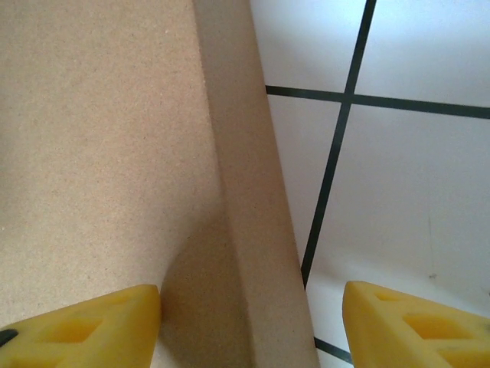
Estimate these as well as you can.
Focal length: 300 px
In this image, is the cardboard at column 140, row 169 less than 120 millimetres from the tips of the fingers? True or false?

True

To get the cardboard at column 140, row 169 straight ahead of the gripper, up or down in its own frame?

Up

